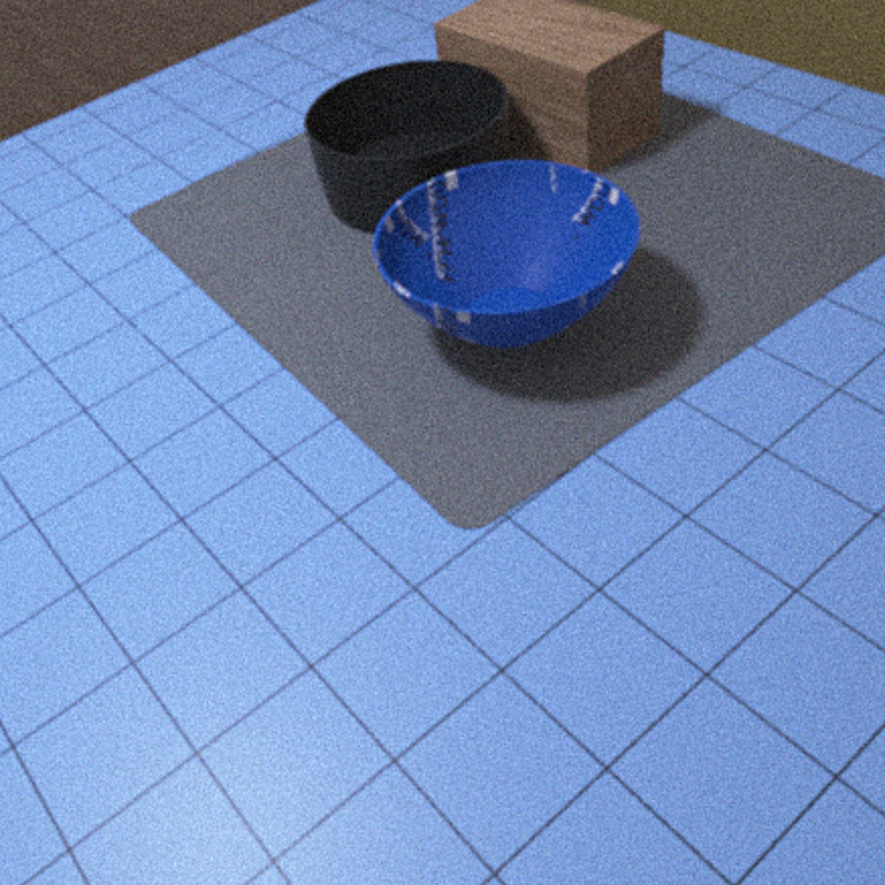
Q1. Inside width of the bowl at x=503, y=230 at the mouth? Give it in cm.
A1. 12cm

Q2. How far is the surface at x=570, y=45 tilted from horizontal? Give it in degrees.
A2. 0°

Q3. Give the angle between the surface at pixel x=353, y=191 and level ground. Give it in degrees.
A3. 85°

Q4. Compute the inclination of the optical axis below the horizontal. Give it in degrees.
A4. 46°

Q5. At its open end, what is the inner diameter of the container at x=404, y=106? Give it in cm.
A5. 11cm

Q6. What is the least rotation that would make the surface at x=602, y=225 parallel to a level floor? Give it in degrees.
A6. 58°

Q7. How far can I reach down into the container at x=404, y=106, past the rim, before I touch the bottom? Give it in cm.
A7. 4cm

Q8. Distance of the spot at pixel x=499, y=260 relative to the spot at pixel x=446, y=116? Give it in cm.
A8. 15cm

